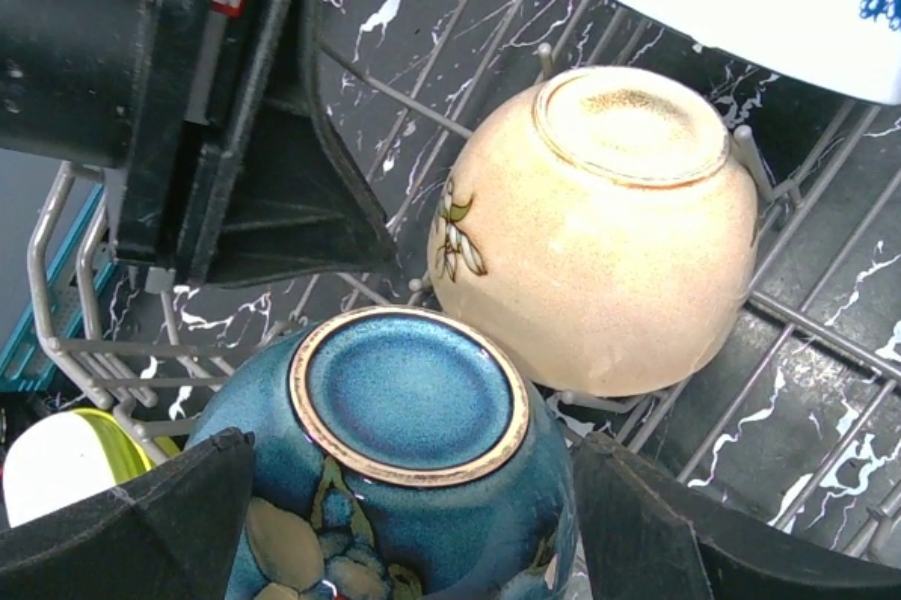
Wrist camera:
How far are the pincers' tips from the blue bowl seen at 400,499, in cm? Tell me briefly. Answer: The blue bowl seen at 400,499 lies roughly 1.3 cm from the fingertips.
